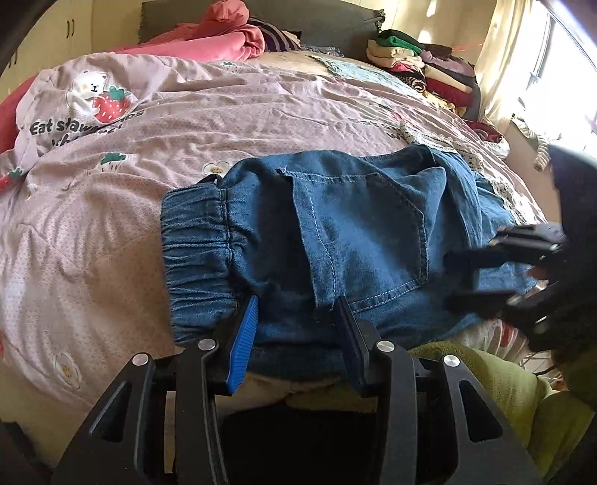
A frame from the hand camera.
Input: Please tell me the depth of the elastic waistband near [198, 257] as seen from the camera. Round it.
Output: ~11 cm.
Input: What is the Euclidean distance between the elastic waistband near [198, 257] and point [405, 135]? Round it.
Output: ~36 cm.
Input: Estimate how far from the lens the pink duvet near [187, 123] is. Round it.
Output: ~25 cm.
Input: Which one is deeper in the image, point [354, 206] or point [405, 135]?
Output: Point [405, 135].
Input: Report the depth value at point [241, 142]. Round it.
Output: ~24 cm.
